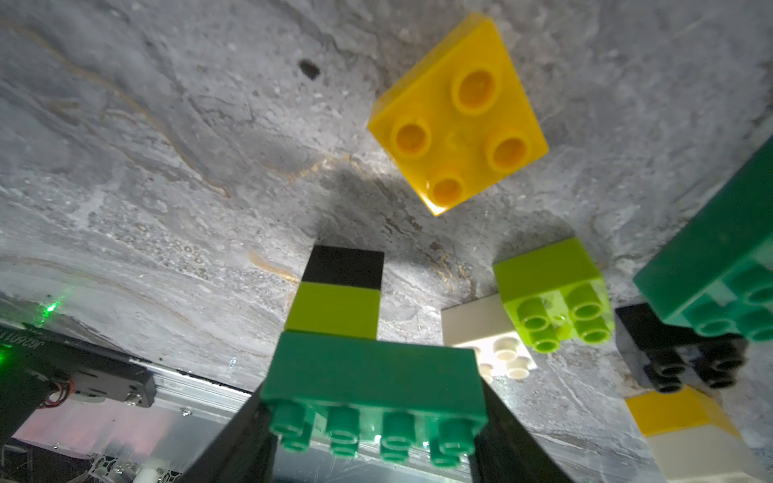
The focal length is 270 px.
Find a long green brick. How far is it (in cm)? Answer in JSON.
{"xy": [360, 389], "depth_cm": 7.1}
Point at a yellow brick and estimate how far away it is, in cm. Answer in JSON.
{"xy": [455, 124], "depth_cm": 6.3}
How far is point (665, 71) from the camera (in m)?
0.068
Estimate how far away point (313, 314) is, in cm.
9.0
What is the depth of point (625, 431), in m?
0.200
